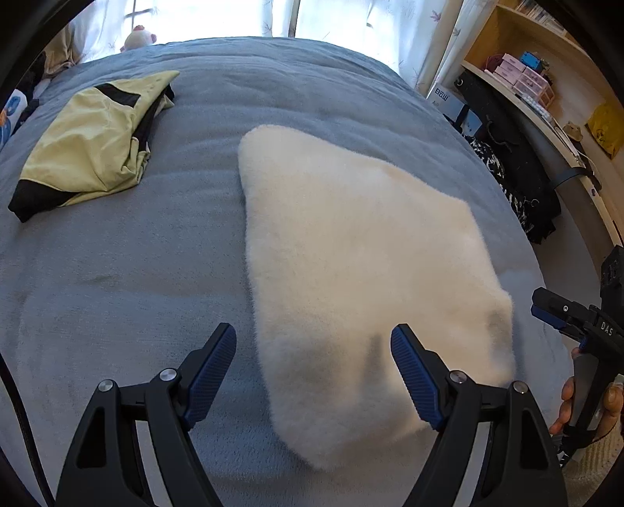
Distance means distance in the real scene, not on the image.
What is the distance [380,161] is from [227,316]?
259 mm

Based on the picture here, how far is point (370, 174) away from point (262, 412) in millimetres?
254

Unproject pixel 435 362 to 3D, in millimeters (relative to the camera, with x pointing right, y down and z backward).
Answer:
(50, 39, -81)

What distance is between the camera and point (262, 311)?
14.8 cm

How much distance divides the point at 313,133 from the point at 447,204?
23.0 cm

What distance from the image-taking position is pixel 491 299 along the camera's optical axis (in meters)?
0.202

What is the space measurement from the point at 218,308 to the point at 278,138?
0.582 ft

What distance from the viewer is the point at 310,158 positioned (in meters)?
0.213

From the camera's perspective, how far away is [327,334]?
130mm

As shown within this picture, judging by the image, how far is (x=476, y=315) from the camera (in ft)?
0.638

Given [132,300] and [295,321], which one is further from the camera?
[132,300]

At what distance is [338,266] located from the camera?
153 mm

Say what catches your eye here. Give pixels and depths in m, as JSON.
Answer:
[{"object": "grey-blue bed", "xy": [117, 273], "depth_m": 0.179}, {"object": "cream fleece garment", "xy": [351, 265], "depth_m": 0.157}]

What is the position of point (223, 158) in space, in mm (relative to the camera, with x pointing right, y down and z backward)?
(-112, -138, -275)

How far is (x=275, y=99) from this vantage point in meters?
0.378

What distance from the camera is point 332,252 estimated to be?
157mm
